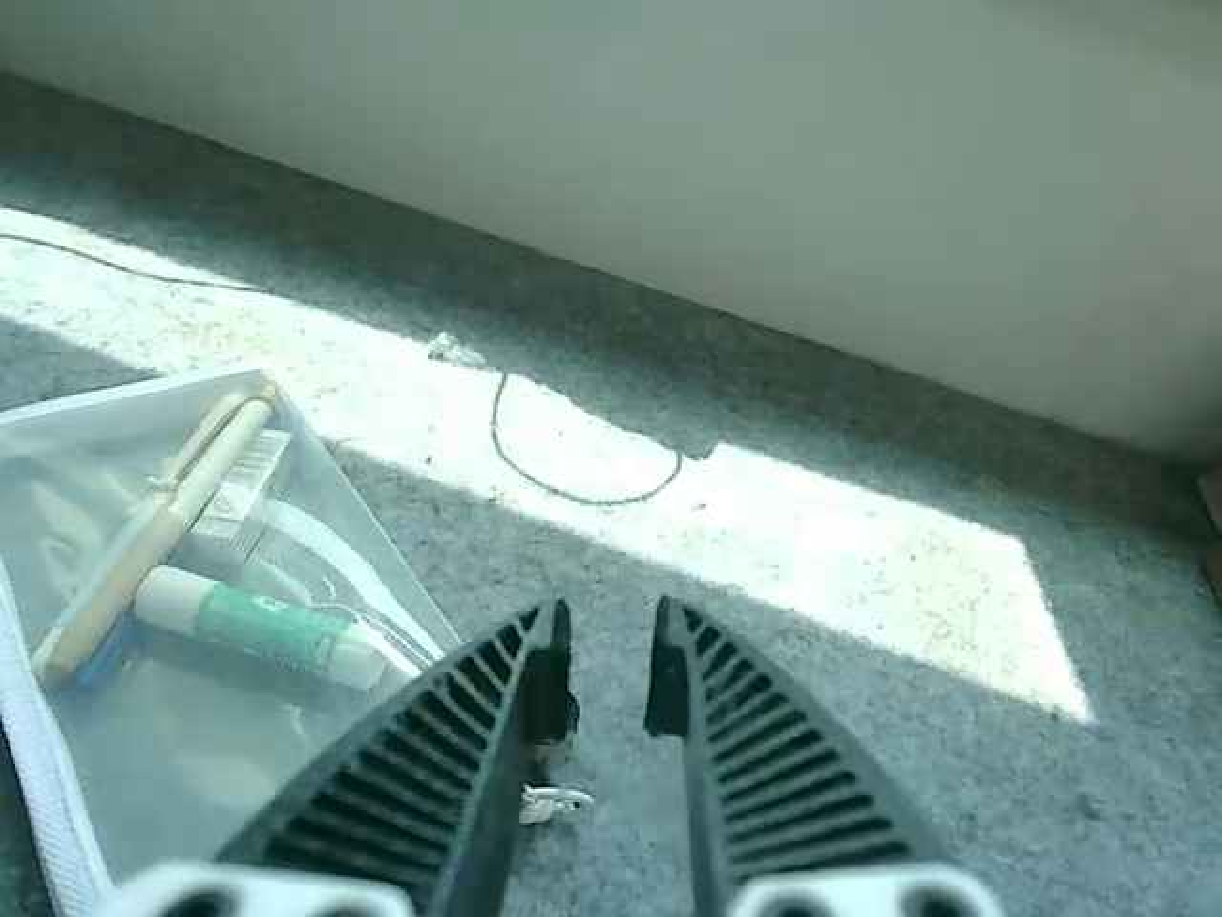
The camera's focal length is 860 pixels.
- Measure the glue stick for me, longest side. [centimetres]
- 9.1 cm.
- What's the depth to the glue stick, in centimetres?
- 30.4 cm.
- Give me the width of the glue stick, please. [centimetres]
- 2.1 cm.
